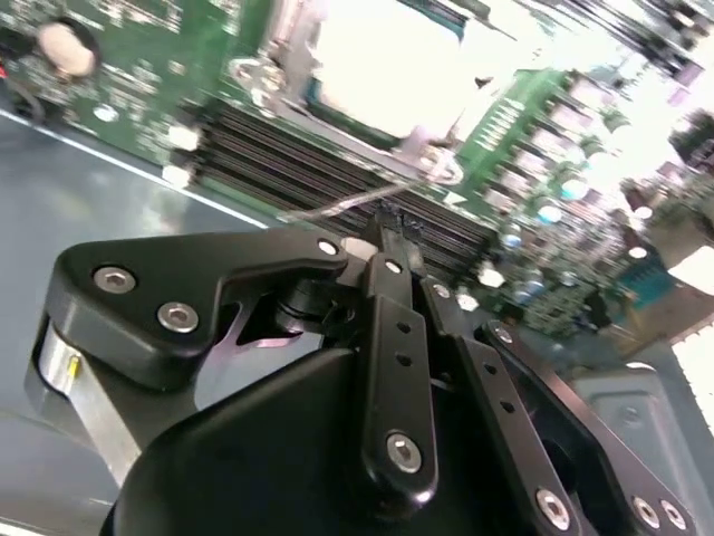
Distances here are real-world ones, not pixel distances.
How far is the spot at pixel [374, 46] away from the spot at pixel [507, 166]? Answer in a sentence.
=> Going straight from the spot at pixel [374, 46] to the spot at pixel [507, 166] covers 7.2 centimetres.
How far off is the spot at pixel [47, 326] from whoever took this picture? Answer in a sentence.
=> Looking through the camera, the spot at pixel [47, 326] is about 7.1 centimetres away.
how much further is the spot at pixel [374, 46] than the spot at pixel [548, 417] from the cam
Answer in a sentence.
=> The spot at pixel [374, 46] is farther from the camera than the spot at pixel [548, 417] by 5.5 centimetres.
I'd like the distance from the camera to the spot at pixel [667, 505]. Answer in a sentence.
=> Looking through the camera, the spot at pixel [667, 505] is about 8.0 centimetres away.
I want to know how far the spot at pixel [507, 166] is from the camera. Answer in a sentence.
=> From the lens, the spot at pixel [507, 166] is about 18.2 centimetres away.
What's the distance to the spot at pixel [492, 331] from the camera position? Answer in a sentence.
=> The spot at pixel [492, 331] is at a depth of 11.8 centimetres.
